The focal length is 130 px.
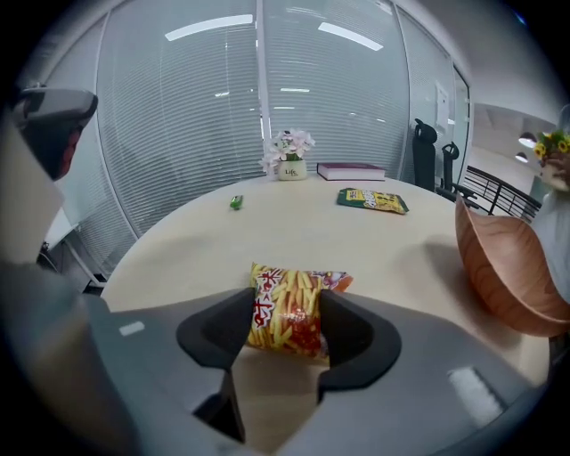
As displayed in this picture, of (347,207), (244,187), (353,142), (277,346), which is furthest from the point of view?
(353,142)

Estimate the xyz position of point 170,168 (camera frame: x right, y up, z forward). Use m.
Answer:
(-0.663, 0.319, 0.585)

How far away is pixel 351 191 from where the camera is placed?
0.351 metres

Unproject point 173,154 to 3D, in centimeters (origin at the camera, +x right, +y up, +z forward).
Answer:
(-62.6, 38.6, 55.2)

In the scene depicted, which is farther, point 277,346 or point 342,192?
point 342,192

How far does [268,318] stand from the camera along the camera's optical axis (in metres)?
0.084

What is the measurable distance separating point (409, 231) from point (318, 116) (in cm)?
74.7

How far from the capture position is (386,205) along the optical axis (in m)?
0.272

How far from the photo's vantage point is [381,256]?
0.159 meters

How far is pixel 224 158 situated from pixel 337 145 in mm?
660

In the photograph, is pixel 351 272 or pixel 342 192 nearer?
pixel 351 272

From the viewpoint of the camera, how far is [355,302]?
0.067 m

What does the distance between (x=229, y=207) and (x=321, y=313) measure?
1.081 ft

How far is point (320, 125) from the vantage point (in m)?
0.646

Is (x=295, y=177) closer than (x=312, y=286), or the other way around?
(x=312, y=286)

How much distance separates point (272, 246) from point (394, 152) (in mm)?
1222

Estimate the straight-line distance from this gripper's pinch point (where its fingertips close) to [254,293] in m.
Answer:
0.022

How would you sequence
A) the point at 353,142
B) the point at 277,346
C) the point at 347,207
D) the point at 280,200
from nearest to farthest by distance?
the point at 277,346
the point at 347,207
the point at 280,200
the point at 353,142

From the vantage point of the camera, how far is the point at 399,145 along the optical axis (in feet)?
2.582

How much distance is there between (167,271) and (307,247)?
0.699ft

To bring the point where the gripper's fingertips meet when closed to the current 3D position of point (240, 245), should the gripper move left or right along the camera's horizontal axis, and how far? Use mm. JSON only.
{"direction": "left", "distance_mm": 67}

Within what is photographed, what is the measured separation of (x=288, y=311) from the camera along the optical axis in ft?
0.283

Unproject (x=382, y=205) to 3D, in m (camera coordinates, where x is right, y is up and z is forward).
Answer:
(0.222, 0.046, 0.275)

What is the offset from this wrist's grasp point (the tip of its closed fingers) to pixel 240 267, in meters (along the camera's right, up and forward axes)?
(-0.054, -0.002, 0.056)

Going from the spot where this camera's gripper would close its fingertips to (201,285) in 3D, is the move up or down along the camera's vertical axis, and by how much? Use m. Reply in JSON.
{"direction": "down", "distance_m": 0.021}

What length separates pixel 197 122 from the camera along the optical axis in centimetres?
51.0

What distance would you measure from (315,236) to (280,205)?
14.3 centimetres
